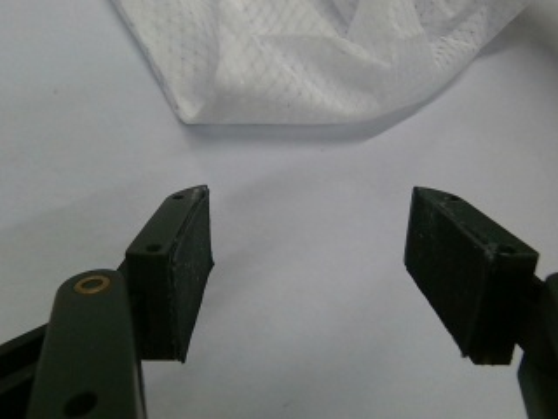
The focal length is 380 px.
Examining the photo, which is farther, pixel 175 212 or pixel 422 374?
pixel 422 374

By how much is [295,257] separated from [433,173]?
0.322 feet

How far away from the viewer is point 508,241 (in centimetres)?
7.5

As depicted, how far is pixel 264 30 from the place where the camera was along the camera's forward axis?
20.6 centimetres

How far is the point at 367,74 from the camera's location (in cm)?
18.9

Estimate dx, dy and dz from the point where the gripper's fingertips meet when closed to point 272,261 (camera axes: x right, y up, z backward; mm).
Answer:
(-11, -15, -42)

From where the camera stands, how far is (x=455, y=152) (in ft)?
0.720

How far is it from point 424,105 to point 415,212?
151 mm

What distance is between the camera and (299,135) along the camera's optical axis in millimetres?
186

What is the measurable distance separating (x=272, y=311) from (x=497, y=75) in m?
0.240

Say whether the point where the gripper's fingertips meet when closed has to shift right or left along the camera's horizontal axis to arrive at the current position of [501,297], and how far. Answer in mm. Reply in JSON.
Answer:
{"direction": "right", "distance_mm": 34}

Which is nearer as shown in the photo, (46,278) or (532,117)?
(46,278)

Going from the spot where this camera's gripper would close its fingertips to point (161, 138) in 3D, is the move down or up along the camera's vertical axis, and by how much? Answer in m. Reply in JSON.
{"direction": "up", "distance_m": 0.037}

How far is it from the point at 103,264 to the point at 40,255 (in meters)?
0.021

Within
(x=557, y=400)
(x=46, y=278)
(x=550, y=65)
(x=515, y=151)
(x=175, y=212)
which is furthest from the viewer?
(x=550, y=65)

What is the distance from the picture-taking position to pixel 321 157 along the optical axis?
0.184 meters

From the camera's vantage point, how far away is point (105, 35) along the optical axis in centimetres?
17.3

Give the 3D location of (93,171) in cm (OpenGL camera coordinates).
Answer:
(-7.3, 1.5, -14.6)

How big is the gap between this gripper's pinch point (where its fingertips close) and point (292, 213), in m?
0.054

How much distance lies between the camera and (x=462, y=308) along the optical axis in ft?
0.257

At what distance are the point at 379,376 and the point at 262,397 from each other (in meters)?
0.049

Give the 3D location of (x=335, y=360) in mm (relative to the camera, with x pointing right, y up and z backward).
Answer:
(22, -59, -149)

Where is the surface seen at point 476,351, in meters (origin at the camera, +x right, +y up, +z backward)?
(0.039, -0.028, -0.076)

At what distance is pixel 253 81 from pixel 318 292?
9.3cm

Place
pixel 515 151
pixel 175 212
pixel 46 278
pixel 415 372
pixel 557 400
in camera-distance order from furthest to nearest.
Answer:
pixel 515 151 → pixel 415 372 → pixel 46 278 → pixel 175 212 → pixel 557 400

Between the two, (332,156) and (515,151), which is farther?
(515,151)

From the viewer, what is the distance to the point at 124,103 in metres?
0.162
